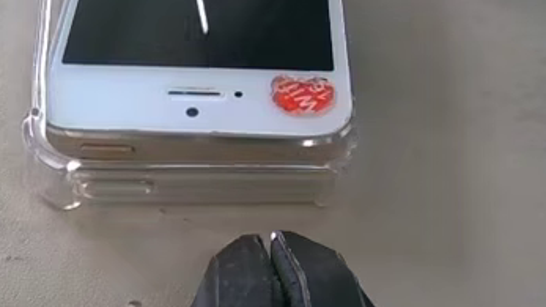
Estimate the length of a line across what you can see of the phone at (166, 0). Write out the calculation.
True span ≈ 5.3 cm
Opposite edges: (66, 0), (340, 0)
Span in pixels = 340 - 66 = 274 px
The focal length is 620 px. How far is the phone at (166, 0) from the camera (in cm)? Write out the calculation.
Depth = focal length × true span / span in pixels = 620 × 5.3 / 274 = 12.0 cm
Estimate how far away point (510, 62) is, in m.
0.139
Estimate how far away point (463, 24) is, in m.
0.145
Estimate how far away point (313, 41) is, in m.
0.114
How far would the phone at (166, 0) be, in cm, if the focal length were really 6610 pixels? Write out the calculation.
Depth = focal length × true span / span in pixels = 6610 × 5.3 / 274 = 127.9 cm
